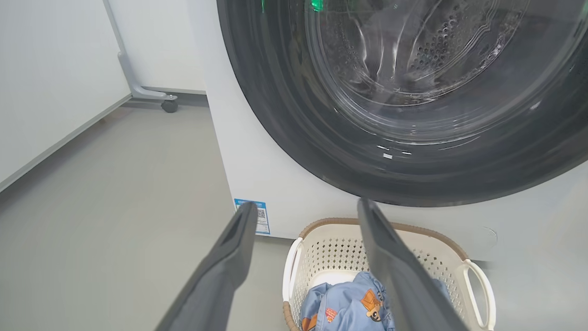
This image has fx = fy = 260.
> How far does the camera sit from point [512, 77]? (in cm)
Depth: 32.1 cm.
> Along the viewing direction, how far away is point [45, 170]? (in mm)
It's roughly 781 mm from the lens.
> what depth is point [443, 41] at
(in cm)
34.8 cm.
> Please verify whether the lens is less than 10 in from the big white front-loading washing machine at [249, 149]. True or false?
false
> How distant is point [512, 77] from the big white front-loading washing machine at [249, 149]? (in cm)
Around 38.4 cm.
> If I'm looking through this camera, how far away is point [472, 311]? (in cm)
34.8 cm from the camera.
